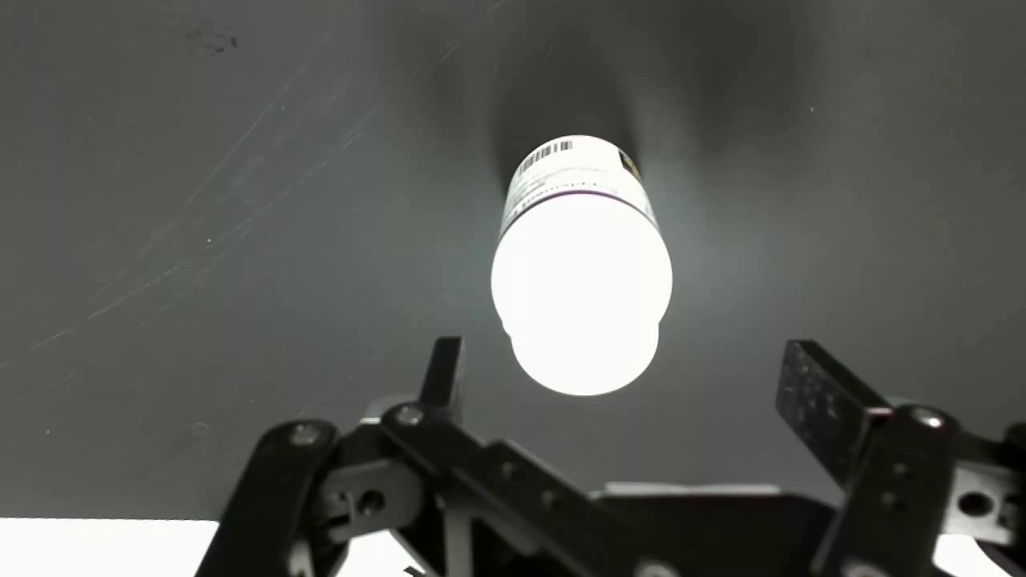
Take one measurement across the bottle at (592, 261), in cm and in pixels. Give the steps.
Physical span ≈ 5.2 cm
Edge pixels: (492, 298), (661, 237)
Apparent span = sqrt((661 - 492)^2 + (298 - 237)^2) = 180 px
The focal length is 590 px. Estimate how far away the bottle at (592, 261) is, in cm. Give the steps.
Distance from the camera = focal length * physical span / apparent span = 590 * 5.2 / 180 = 17.0 cm
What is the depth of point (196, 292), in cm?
27.8
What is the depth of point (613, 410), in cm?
30.3
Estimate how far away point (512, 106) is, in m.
0.224
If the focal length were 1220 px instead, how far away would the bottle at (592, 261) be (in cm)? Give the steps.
Distance from the camera = focal length * physical span / apparent span = 1220 * 5.2 / 180 = 35.2 cm
